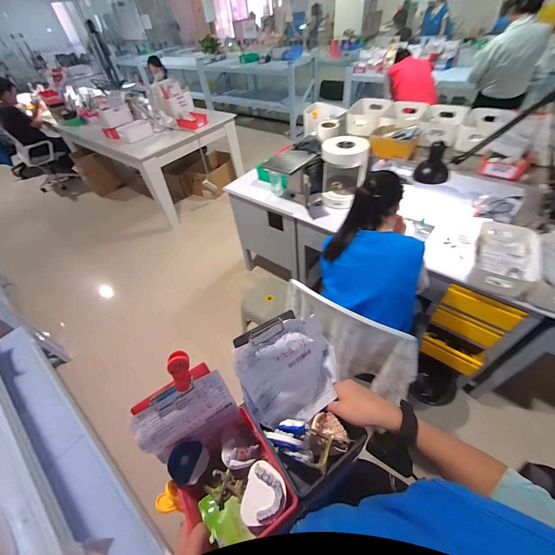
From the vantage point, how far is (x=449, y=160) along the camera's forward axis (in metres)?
1.159

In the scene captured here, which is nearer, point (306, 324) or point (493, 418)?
point (306, 324)

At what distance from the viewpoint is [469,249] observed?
3.987 ft

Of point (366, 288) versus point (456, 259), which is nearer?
point (366, 288)

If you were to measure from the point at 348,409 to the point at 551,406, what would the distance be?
6.532ft

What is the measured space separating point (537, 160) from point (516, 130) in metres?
0.185

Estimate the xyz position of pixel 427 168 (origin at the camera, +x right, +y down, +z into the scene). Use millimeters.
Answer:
(693, -506, 1214)

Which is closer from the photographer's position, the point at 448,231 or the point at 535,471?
the point at 535,471

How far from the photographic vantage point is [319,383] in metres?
0.512

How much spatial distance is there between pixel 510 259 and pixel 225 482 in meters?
1.367

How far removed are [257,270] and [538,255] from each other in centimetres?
188.9

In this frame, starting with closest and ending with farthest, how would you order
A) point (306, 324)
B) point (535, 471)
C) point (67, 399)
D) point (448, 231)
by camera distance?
point (306, 324), point (535, 471), point (448, 231), point (67, 399)

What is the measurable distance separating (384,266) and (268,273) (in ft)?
4.759

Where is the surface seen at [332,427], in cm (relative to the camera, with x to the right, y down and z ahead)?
(10.2, 28.0, 48.8)

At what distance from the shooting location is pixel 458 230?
1.303 metres

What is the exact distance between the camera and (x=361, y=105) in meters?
1.765

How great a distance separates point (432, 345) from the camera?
146.2 centimetres

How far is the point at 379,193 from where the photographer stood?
1.029m

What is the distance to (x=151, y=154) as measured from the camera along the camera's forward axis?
2396 mm

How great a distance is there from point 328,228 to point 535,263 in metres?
0.907

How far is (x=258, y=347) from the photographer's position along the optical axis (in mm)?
445

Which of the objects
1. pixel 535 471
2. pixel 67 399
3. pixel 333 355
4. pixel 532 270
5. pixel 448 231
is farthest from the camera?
pixel 67 399

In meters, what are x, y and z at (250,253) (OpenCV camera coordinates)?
(-0.248, -0.219, 2.388)
